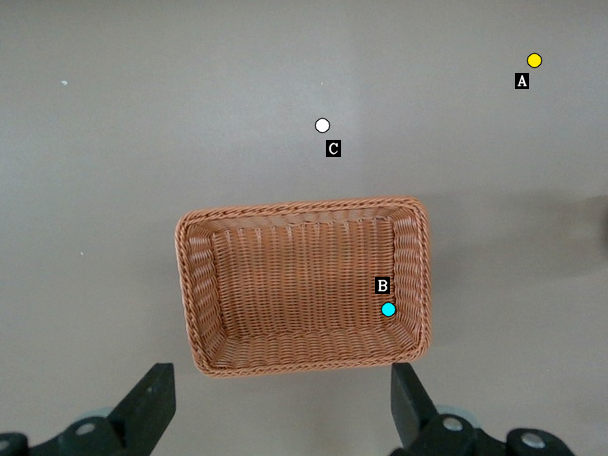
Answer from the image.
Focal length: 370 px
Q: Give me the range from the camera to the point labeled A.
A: Looks like 0.528m.
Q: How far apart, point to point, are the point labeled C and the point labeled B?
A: Roughly 0.299m.
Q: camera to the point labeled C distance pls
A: Estimated at 0.532m.
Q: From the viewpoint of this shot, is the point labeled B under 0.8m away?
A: Yes.
